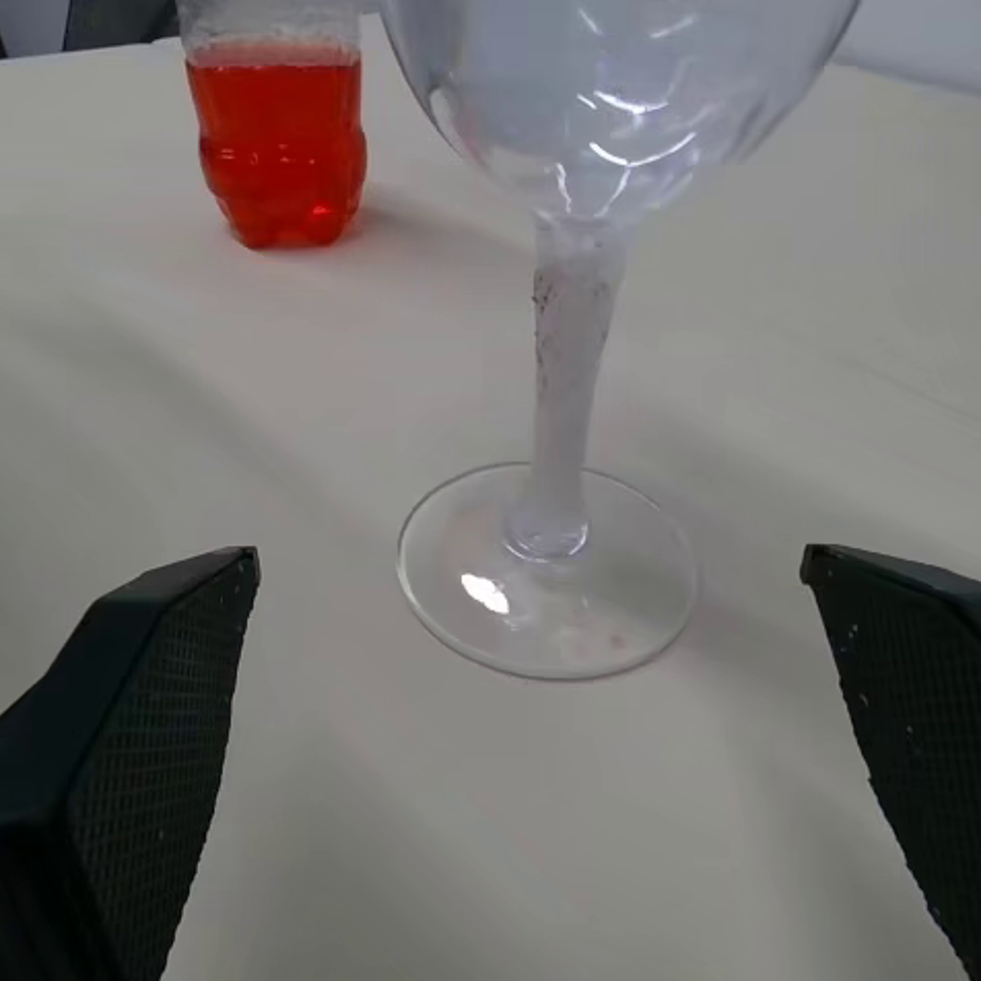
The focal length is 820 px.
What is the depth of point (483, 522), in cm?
20.0
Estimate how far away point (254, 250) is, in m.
0.322
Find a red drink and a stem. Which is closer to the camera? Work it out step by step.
Red drink: at (277, 104), depth ≈ 29.0 cm
Stem: at (582, 256), depth ≈ 13.0 cm
Comparison: 13.0 < 29.0
Answer: stem
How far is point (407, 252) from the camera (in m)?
0.323
